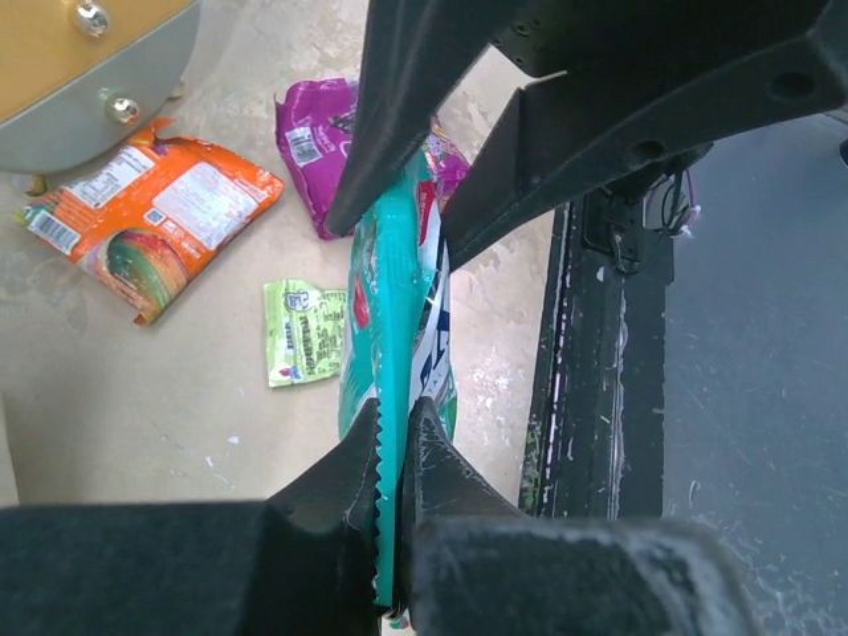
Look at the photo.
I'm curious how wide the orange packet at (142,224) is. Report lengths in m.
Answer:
0.146m.
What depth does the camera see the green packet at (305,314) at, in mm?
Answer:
428mm.
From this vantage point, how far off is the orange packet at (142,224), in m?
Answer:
0.395m.
